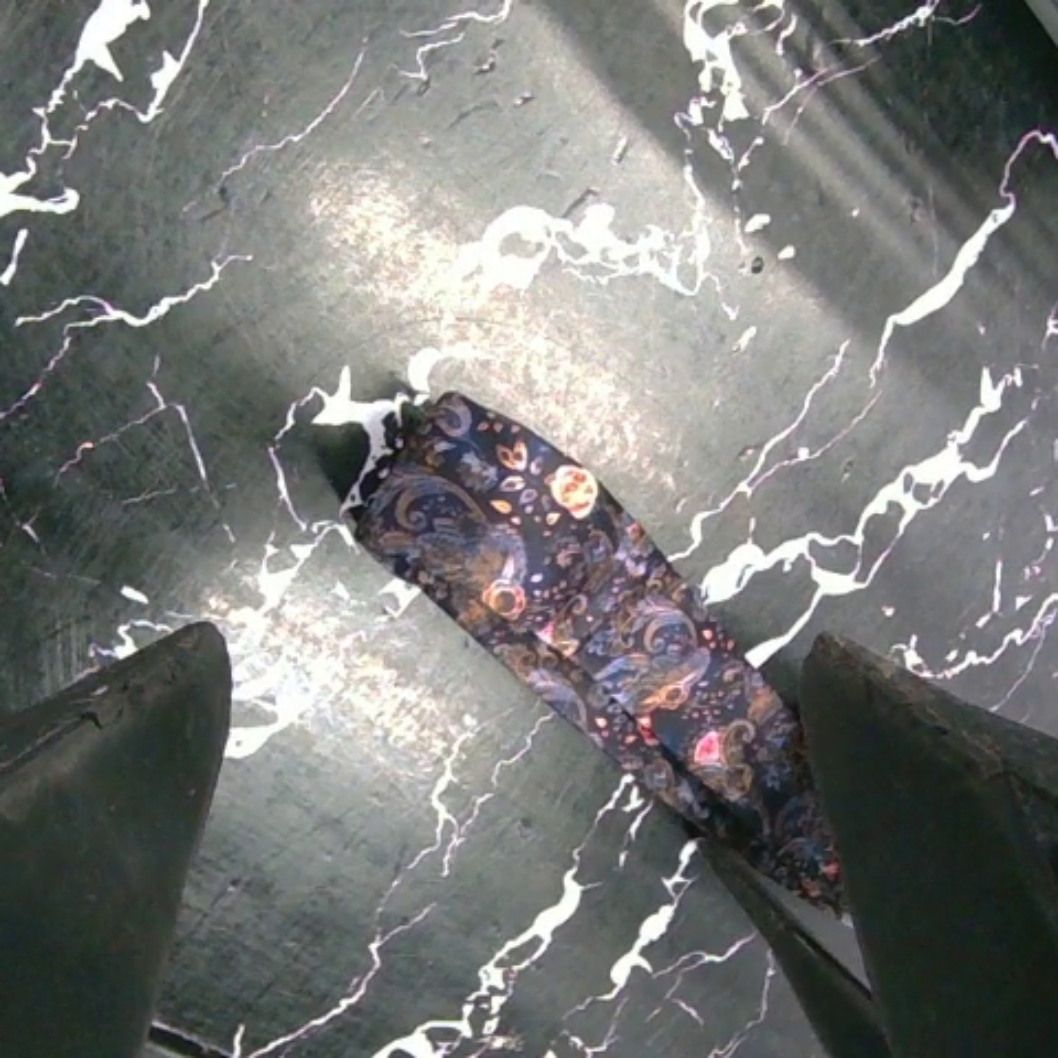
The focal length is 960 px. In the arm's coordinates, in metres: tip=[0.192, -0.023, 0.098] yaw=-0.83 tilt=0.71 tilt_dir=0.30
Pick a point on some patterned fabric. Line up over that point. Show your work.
Patterned fabric: pixel (494, 527)
Spot straight below the gripper: (416, 551)
Gap right in the image ~ 0.017 m
Gap up in the image ~ 0.005 m
Image right, in the arm's axes = (cos(yaw), sin(yaw)) = (cos(-0.83), sin(-0.83)) = (0.675, -0.738)
Image up, in the arm's axes = (-sin(yaw), cos(yaw)) = (0.738, 0.675)
Move = gap right * image right + gap up * image up = 0.017 * (0.675, -0.738) + 0.005 * (0.738, 0.675) = (0.015, -0.009) m
Target = tip + move = (0.192, -0.023) + (0.015, -0.009) = (0.207, -0.032) m
Distance to move = sqrt(0.015**2 + (-0.009)**2) = 0.017 m
Lined up already (within 0.02 m)? 0.017 < 0.02, so yes
